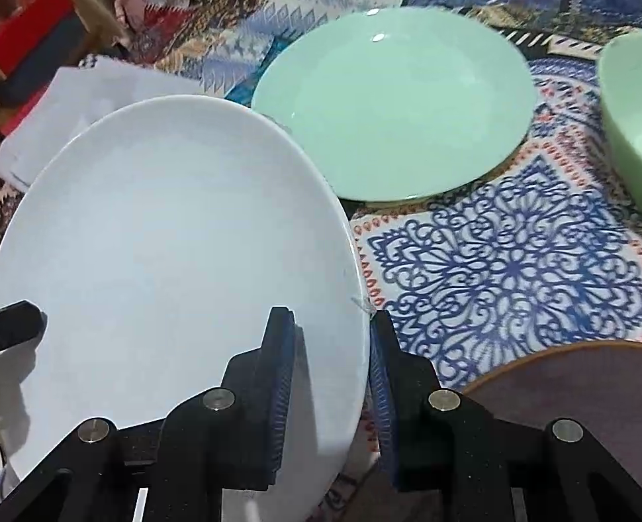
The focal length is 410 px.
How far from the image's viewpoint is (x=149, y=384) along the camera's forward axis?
5.85 inches

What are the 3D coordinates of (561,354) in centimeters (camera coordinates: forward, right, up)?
(12.9, 8.8, -3.6)

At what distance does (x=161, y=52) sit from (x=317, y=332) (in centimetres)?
75.0

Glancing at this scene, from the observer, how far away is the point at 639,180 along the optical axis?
0.459 feet

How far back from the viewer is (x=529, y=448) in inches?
2.70

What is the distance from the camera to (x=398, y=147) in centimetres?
22.5

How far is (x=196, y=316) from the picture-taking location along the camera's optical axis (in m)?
0.150

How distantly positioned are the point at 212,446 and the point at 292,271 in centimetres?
7.1

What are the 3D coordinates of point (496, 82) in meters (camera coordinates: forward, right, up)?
(0.223, 0.112, 0.111)

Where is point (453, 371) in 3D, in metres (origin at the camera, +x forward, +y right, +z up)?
(0.155, 0.053, -0.045)

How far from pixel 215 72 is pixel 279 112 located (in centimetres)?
27.2

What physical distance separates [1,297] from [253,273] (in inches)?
5.64

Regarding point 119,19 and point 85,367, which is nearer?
point 85,367

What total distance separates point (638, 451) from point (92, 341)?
0.230 metres

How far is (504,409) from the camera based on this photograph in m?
0.128

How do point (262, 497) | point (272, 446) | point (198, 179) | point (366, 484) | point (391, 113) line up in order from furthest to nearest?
1. point (391, 113)
2. point (198, 179)
3. point (366, 484)
4. point (262, 497)
5. point (272, 446)

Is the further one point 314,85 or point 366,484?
point 314,85

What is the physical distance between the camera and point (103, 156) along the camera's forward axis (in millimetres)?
166

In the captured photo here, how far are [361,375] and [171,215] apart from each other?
0.329 ft

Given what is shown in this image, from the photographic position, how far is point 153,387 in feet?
0.484

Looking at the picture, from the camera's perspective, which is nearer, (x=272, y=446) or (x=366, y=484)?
(x=272, y=446)

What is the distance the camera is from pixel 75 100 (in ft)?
1.872

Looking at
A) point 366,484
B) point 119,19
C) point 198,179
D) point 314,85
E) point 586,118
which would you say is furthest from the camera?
point 119,19
